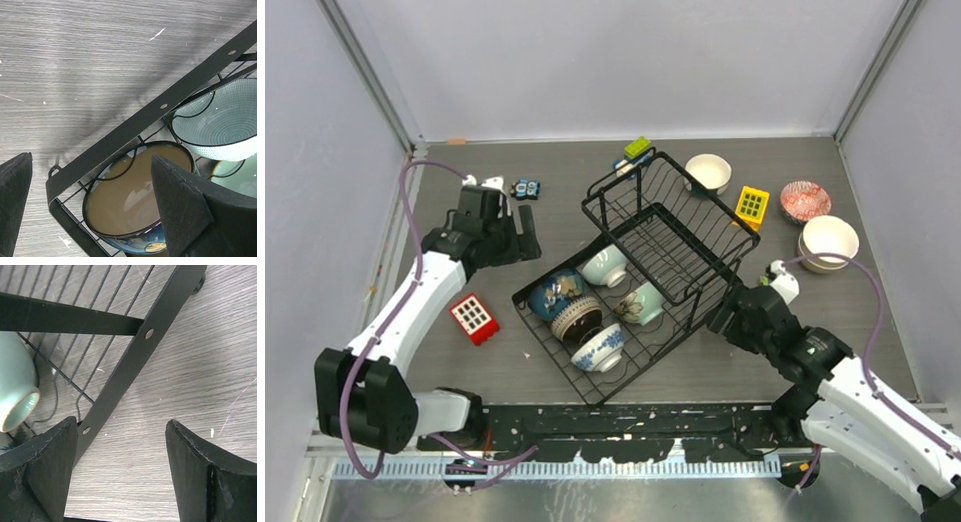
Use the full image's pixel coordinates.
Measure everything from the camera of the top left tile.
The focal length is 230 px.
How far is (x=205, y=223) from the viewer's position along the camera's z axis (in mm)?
80

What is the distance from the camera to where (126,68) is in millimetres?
282

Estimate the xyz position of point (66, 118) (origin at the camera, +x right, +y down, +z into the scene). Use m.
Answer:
(-0.074, -0.012, 0.268)

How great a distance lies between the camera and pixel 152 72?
296mm

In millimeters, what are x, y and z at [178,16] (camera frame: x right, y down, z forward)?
(59, -136, 293)

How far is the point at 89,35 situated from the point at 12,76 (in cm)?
9.7

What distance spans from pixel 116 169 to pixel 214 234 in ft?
0.652

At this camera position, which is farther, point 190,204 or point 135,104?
point 135,104

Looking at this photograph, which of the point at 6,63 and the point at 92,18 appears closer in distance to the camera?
the point at 6,63

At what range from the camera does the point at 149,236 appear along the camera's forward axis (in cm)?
19.0

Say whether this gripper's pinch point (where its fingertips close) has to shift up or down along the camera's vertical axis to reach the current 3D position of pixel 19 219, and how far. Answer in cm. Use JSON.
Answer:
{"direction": "down", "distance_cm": 3.0}

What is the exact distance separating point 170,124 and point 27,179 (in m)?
0.199

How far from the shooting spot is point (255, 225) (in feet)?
0.188

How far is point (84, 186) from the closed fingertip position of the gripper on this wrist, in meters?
0.133

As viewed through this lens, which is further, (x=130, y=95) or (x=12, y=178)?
(x=130, y=95)

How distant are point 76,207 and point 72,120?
0.384ft

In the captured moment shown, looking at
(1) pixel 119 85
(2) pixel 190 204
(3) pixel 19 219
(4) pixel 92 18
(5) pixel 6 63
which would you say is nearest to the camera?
(2) pixel 190 204

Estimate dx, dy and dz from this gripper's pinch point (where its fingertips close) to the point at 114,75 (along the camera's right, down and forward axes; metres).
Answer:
(0.007, -0.083, 0.132)

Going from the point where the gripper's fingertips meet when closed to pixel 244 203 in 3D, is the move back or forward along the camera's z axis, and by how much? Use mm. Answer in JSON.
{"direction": "back", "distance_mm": 75}

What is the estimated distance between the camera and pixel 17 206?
0.112 m

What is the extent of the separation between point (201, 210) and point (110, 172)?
0.194 m

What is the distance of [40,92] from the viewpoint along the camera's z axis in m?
0.251

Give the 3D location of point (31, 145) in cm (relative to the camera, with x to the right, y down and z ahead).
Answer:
(-11.4, 2.0, 25.9)

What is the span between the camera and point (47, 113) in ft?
0.850

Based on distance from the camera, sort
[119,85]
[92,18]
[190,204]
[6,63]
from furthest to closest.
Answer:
[119,85], [92,18], [6,63], [190,204]

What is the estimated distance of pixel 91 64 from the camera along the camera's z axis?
26.6cm

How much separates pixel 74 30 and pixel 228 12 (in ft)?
0.659
